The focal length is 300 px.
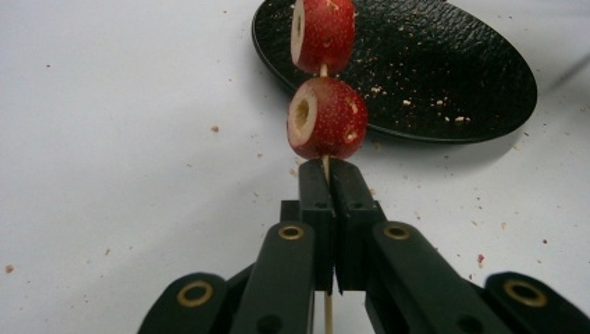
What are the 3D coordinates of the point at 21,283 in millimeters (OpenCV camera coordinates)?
(-106, 45, 117)

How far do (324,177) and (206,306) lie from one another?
0.164ft

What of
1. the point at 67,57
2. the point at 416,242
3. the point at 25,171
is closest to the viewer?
the point at 416,242

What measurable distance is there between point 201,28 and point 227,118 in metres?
0.108

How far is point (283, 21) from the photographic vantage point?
0.761 feet

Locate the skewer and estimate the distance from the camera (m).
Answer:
[324,163], 0.096 m

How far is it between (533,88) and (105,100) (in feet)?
0.928

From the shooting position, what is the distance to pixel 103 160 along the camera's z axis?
0.156 metres

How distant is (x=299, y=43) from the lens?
3.95 inches

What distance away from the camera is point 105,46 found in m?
0.215

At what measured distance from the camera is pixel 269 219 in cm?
14.6

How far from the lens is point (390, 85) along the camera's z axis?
211 millimetres

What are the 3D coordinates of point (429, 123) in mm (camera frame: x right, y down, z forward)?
(80, -26, 179)

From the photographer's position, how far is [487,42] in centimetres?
25.0

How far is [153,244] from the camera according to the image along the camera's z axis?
5.20 inches

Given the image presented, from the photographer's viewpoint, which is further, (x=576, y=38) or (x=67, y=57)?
(x=576, y=38)

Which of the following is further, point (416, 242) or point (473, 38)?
point (473, 38)

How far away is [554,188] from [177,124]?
0.754 ft
